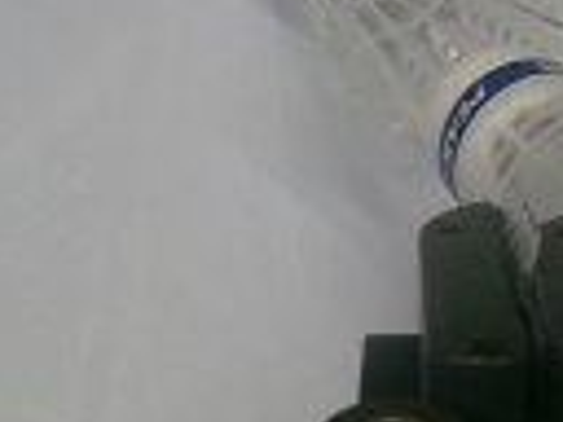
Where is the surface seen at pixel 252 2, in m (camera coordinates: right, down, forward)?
(-0.006, -0.049, 0.231)

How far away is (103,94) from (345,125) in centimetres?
6.2

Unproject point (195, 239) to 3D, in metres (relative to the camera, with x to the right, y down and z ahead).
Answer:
(-0.017, 0.006, 0.203)

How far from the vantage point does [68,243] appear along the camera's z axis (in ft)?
0.701

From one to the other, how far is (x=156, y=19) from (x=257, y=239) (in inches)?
2.76

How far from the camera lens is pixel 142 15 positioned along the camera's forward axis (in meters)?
0.241

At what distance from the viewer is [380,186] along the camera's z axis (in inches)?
7.60

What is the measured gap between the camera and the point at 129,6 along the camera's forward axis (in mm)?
244

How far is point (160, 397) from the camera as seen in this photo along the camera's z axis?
0.615 feet

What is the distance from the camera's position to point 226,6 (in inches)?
9.16

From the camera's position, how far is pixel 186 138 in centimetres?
21.7

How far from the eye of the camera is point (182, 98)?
0.732ft

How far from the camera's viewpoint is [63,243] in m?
0.214

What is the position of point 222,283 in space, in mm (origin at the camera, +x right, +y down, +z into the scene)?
(-11, 15, 195)
